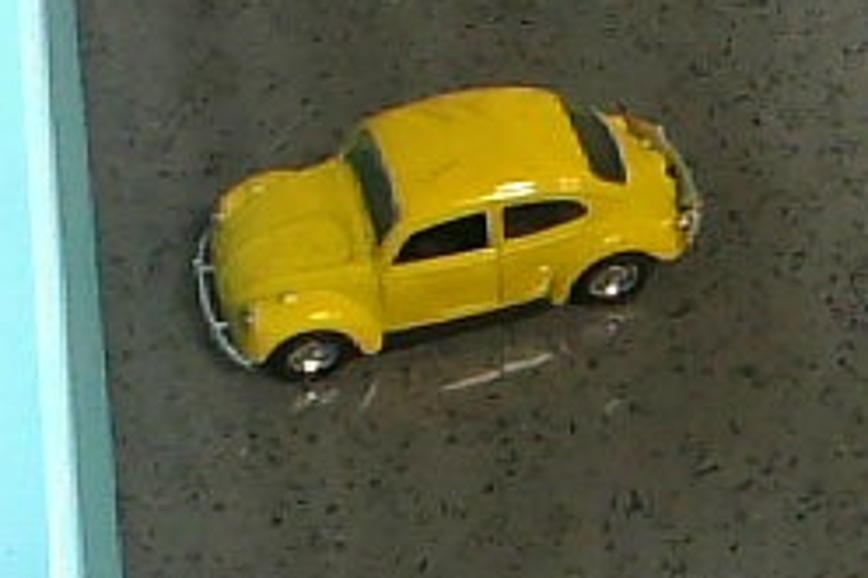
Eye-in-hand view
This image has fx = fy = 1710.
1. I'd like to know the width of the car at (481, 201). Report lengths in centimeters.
4.9 centimeters
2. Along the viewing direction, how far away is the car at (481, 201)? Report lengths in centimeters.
35.8 centimeters
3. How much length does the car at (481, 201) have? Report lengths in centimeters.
11.1 centimeters
